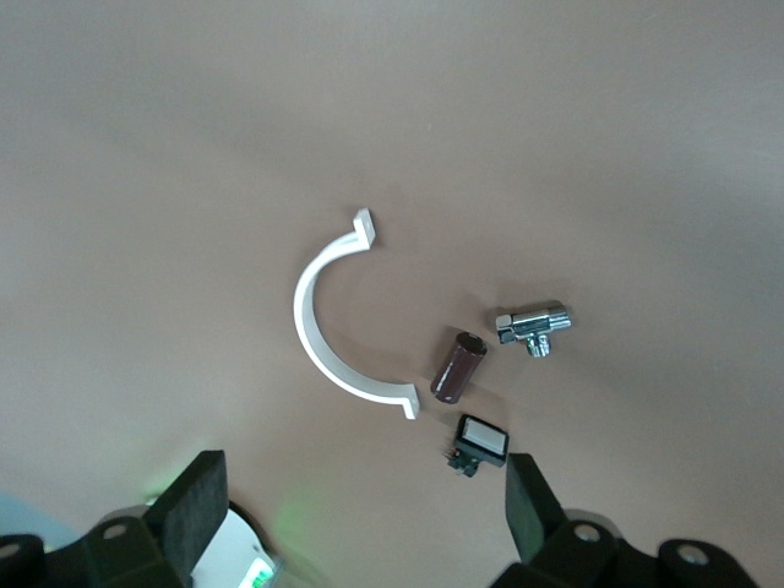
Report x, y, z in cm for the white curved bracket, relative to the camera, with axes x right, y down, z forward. (-3.0, -4.6, 38.4)
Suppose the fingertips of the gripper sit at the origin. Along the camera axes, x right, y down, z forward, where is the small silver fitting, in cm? (12.1, -3.9, 22.2)
